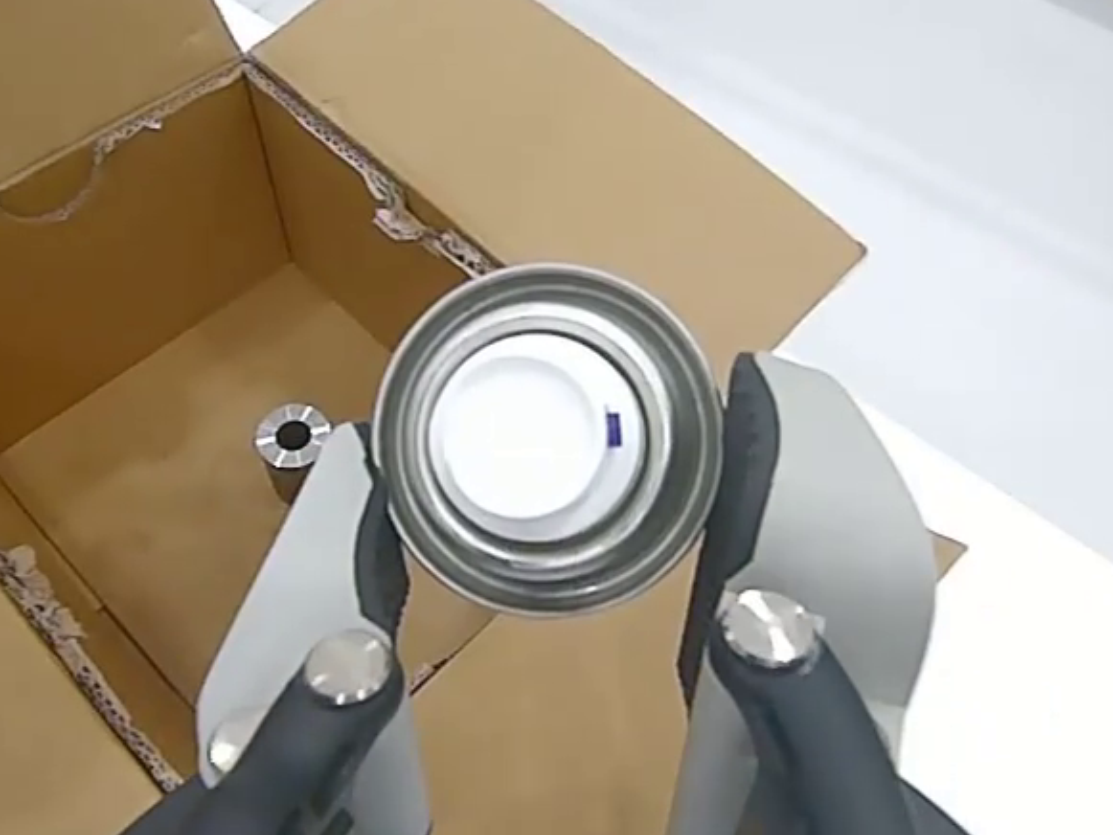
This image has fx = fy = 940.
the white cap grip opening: 0.025 m
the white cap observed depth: 0.110 m
